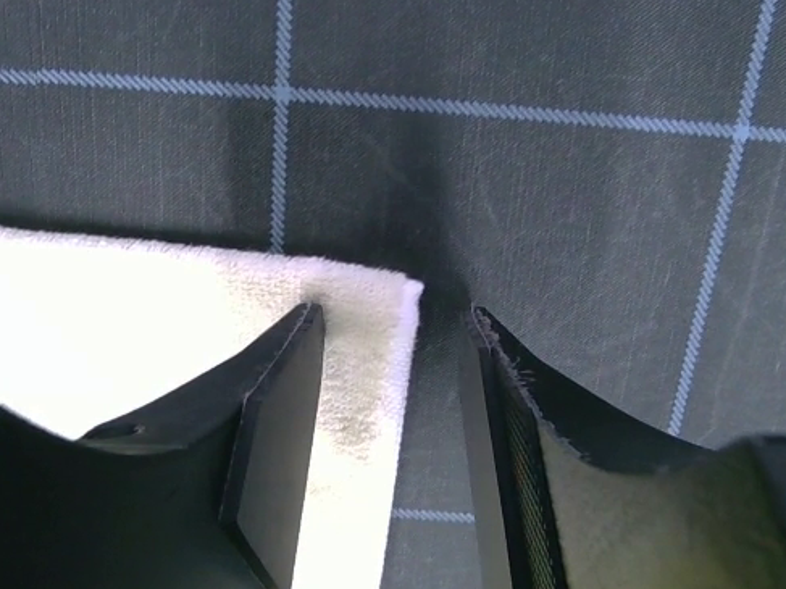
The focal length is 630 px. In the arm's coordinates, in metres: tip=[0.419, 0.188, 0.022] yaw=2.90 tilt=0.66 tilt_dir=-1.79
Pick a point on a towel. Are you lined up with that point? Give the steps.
Towel: at (68, 330)
Going straight down, the gripper lands at: (387, 321)
Gap right in the picture ≈ -0.077 m
Gap up in the picture ≈ -0.002 m
Picture right, in the arm's axes = (cos(yaw), sin(yaw)) = (cos(2.90), sin(2.90)) = (-0.971, 0.239)
Picture up, in the arm's axes = (-sin(yaw), cos(yaw)) = (-0.239, -0.971)
Move = gap right × picture right + gap up × picture up = -0.077 × (-0.971, 0.239) + (-0.002) × (-0.239, -0.971) = (0.075, -0.016) m
New position = tip + move = (0.419, 0.188) + (0.075, -0.016) = (0.494, 0.172) m
Length of the move = √(0.075² + (-0.016)²) = 0.077 m
Lined up (within 0.02 m)? 0.077 ≥ 0.02, so no
